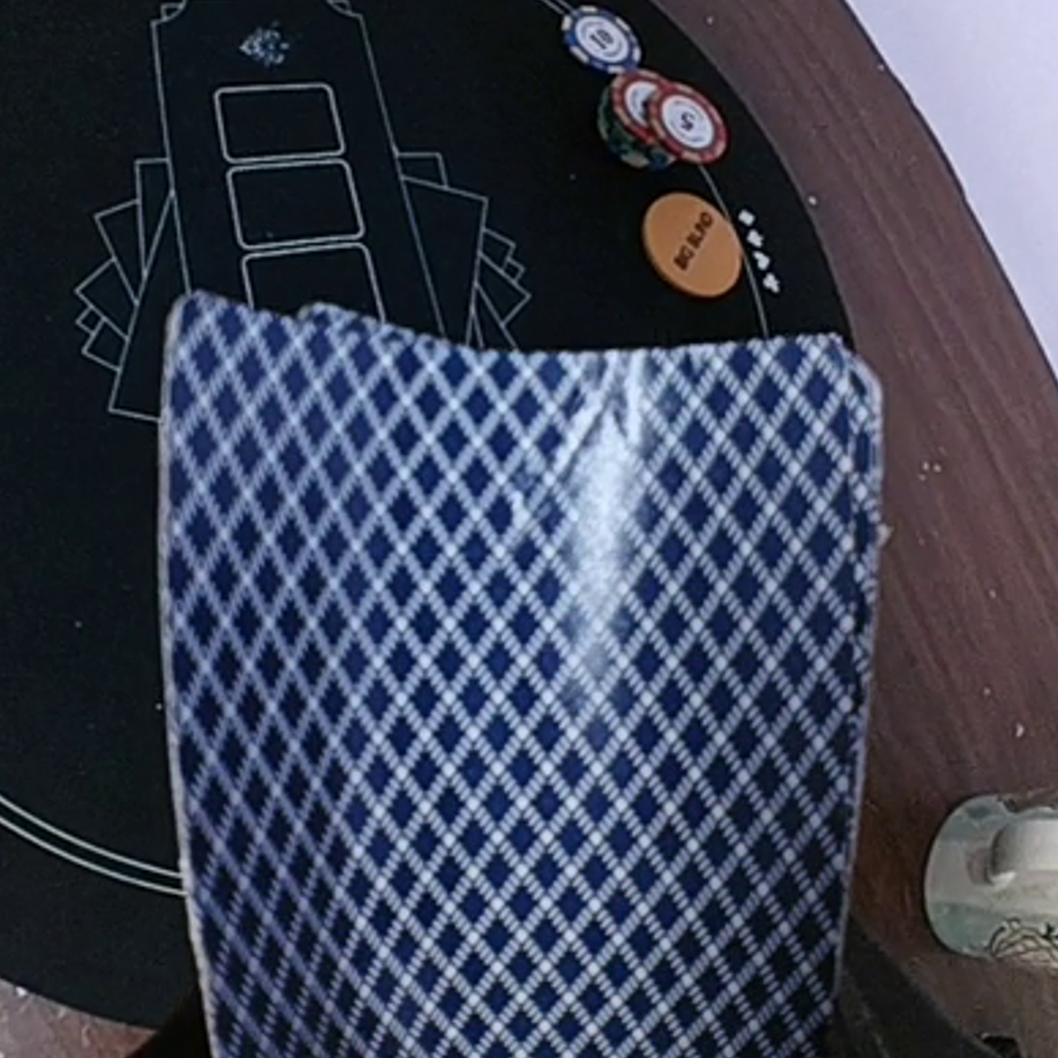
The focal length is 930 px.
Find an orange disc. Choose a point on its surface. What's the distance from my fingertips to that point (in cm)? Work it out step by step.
Where the fingertips would meet: pixel (552, 902), depth ≈ 9.2 cm
Orange disc: pixel (685, 233), depth ≈ 38.5 cm
Forward = object depth - fingertip depth = 38.5 - 9.2 = 29.3 cm
Right of the fingertips ≈ 6.1 cm
Down from the fingertips ≈ -12.8 cm
Distance = √(forward² + right² + down²) = √(29.3² + 6.1² + (-12.8)²) = 32.6 cm
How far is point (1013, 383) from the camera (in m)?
0.466
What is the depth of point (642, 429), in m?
0.071
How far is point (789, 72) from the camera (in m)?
0.467
